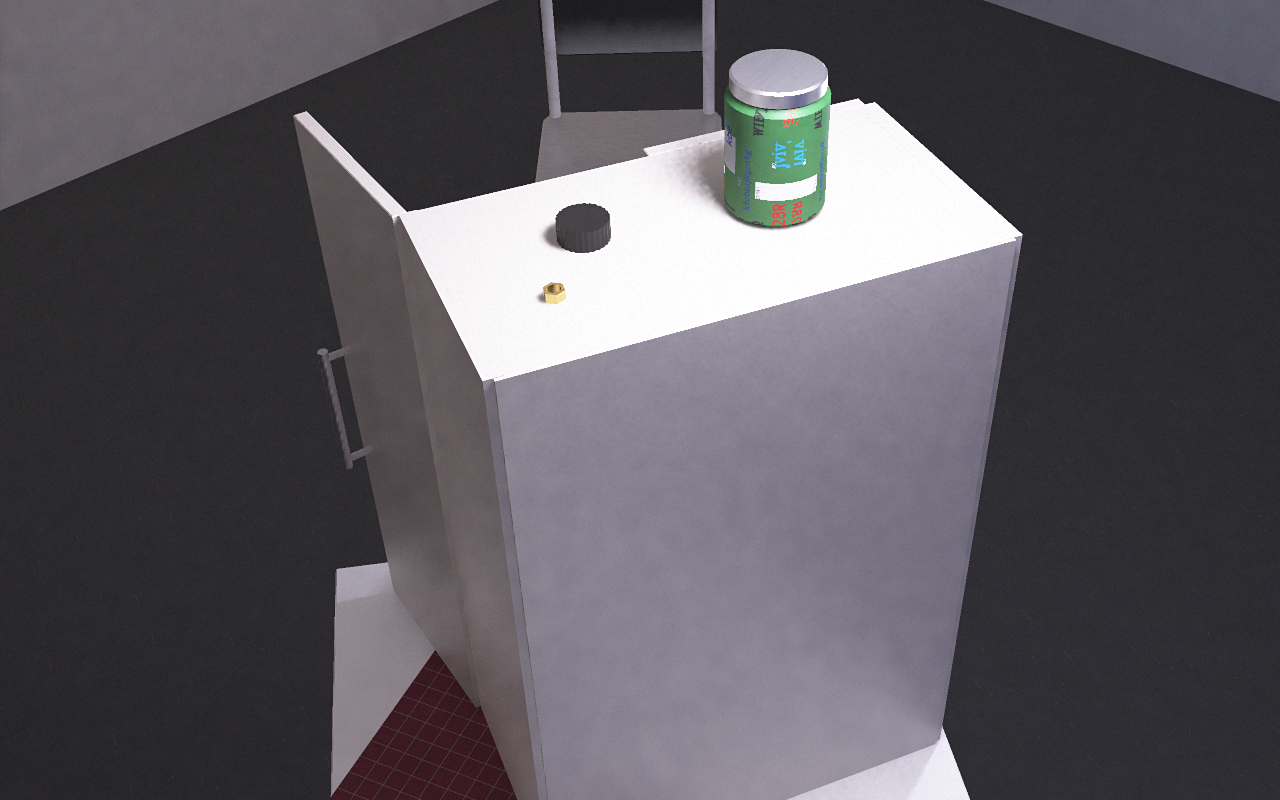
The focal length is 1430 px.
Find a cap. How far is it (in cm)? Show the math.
Location: (583, 228)
Endpoints: (556, 228), (610, 228)
Apparent size = 610 − 556 = 54 px
Real size ≈ 4.3 cm
Depth = focal length × real size ÷ apparent size = 1430 × 4.3 ÷ 54 = 113.9 cm
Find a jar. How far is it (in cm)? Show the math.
Location: (776, 137)
Endpoints: (777, 49), (777, 227)
Apparent size = 227 − 49 = 178 px
Real size ≈ 14.1 cm
Depth = focal length × real size ÷ apparent size = 1430 × 14.1 ÷ 178 = 113.3 cm
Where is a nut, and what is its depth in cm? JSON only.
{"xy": [554, 293], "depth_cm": 110.0}
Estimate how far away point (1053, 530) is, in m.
3.047
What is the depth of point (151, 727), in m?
2.730
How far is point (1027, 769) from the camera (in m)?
2.591
